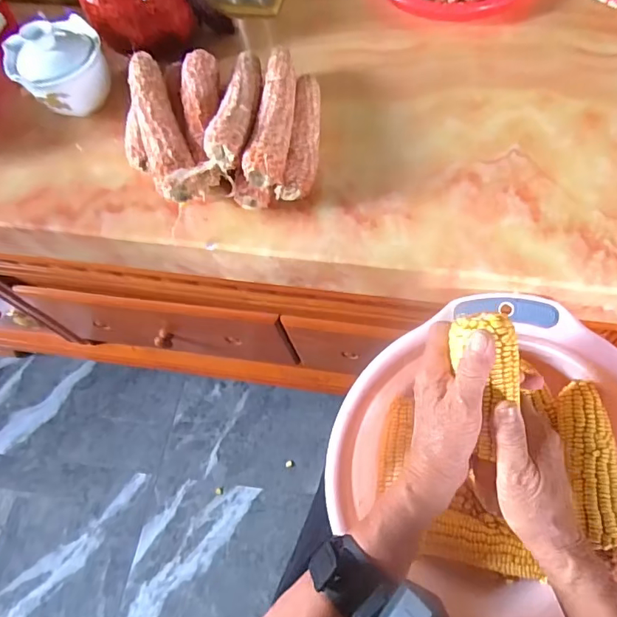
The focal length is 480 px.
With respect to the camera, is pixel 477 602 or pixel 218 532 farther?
pixel 218 532

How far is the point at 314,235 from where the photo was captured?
1.434ft

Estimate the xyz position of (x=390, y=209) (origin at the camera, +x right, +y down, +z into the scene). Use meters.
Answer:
(0.075, -0.088, 0.433)

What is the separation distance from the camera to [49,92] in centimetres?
49.9

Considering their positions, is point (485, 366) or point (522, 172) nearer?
point (485, 366)

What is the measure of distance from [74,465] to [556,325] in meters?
0.846

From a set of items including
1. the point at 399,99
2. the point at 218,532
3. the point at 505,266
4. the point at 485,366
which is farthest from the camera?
the point at 218,532

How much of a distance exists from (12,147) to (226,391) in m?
0.521

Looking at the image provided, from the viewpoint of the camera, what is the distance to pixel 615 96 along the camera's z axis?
45.2 cm

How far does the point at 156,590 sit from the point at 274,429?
315 millimetres

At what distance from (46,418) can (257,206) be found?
27.98 inches

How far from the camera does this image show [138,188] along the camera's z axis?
49.1 cm

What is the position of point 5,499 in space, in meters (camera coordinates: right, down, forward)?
(-0.510, 0.330, 0.883)

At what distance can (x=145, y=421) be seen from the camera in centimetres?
92.9

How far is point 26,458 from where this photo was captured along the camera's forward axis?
0.904 meters

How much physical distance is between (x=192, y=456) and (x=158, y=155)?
618 mm

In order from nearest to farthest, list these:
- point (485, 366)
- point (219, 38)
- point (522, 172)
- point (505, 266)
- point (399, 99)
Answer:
point (485, 366)
point (505, 266)
point (522, 172)
point (399, 99)
point (219, 38)

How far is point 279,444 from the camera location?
0.887 metres

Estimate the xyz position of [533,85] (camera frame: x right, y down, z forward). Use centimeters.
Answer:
(22.7, -22.3, 47.4)

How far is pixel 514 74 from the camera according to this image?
1.584ft

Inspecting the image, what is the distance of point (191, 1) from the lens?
538 millimetres

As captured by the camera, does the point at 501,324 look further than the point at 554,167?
No

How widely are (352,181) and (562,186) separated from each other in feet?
0.618
